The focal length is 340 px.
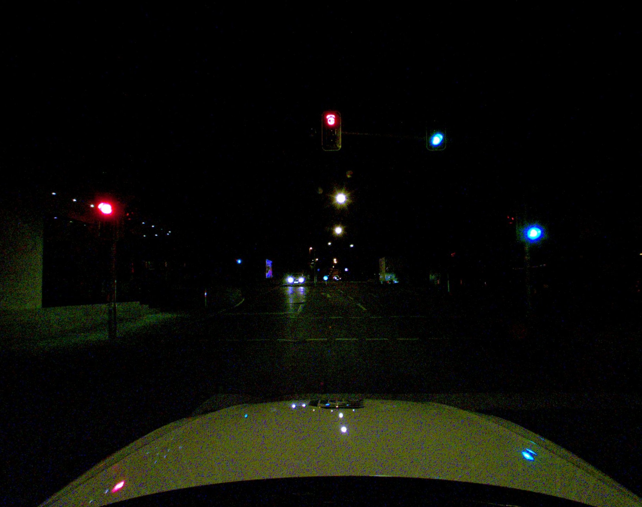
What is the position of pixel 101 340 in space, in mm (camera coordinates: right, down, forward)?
(-5016, 1971, 7844)

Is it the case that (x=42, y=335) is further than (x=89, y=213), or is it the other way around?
(x=89, y=213)

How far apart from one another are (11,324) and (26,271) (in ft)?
3.73

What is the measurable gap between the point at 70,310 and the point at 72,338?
1.30 meters

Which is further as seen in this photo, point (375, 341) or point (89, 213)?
point (89, 213)

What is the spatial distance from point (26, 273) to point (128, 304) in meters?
3.73

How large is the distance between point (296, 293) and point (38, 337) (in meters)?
18.0

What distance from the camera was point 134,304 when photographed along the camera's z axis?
1149 cm

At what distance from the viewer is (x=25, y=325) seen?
7.53 metres

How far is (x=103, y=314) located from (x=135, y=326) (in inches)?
44.0

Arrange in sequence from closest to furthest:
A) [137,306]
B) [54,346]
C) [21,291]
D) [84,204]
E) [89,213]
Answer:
[54,346] < [21,291] < [84,204] < [89,213] < [137,306]

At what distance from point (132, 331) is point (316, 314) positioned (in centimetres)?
594

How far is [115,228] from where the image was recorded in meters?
8.35

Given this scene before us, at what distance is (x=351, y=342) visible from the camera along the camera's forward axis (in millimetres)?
7336

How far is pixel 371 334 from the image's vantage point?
27.0 ft

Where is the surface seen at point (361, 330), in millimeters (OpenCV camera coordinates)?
(1096, 2036, 8968)

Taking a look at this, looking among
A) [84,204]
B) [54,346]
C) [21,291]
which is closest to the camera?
[54,346]

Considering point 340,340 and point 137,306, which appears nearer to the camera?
point 340,340

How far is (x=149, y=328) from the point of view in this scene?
9438 millimetres

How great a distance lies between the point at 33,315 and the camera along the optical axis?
7764 millimetres

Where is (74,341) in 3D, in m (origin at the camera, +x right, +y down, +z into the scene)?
(-5.49, 1.94, 7.67)

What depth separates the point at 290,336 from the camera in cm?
825

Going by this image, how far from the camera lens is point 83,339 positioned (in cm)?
786
